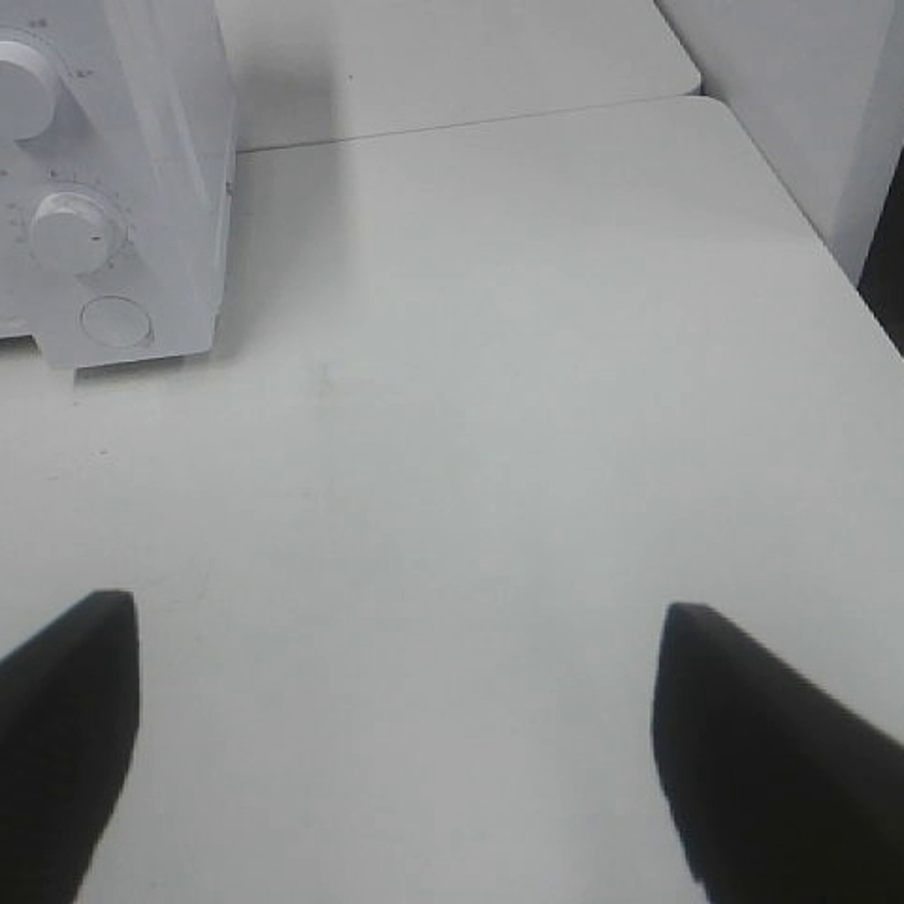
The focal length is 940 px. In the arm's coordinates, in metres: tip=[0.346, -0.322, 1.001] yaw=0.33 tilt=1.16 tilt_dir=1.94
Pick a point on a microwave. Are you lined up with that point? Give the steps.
Microwave: at (83, 170)
Going straight down, the gripper lands: below the image
Gap right in the image ≈ -0.151 m
Gap up in the image ≈ 0.325 m
Image right, in the arm's axes = (cos(yaw), sin(yaw)) = (cos(0.33), sin(0.33)) = (0.946, 0.324)
Image up, in the arm's axes = (-sin(yaw), cos(yaw)) = (-0.324, 0.946)
Move = gap right · image right + gap up · image up = -0.151 · (0.946, 0.324) + 0.325 · (-0.324, 0.946) = (-0.248, 0.259) m
New position = tip + move = (0.346, -0.322) + (-0.248, 0.259) = (0.098, -0.063) m
Length of the move = √((-0.248)² + 0.259²) = 0.359 m
Lined up (within 0.02 m)? 0.359 ≥ 0.02, so no
